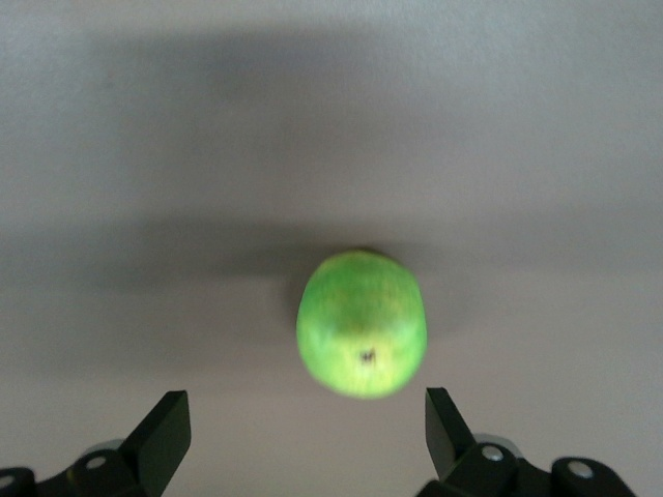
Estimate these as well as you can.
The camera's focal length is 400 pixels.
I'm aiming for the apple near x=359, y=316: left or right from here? Right for the apple near x=359, y=316.
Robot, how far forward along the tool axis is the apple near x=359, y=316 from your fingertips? 48 mm in the pointing direction.
